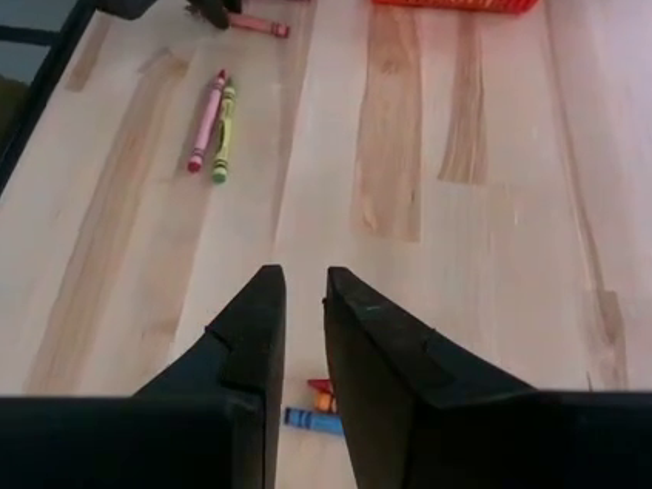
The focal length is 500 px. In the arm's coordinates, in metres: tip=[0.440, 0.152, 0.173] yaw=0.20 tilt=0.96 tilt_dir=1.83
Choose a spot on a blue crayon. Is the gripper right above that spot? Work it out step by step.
Blue crayon: pixel (301, 418)
Spot straight below the gripper: (313, 437)
Error right in the image ≈ -0.006 m
Error up in the image ≈ 0.007 m
Image right, in the arm's axes = (cos(yaw), sin(yaw)) = (cos(0.20), sin(0.20)) = (0.980, 0.199)
Image up, in the arm's axes = (-sin(yaw), cos(yaw)) = (-0.199, 0.980)
Move = error right × image right + error up × image up = -0.006 × (0.980, 0.199) + 0.007 × (-0.199, 0.980) = (-0.007, 0.006) m
New position = tip + move = (0.440, 0.152) + (-0.007, 0.006) = (0.433, 0.158) m
Distance to move = √((-0.007)² + 0.006²) = 0.009 m
Lined up (within 0.02 m)? 0.009 < 0.02, so yes
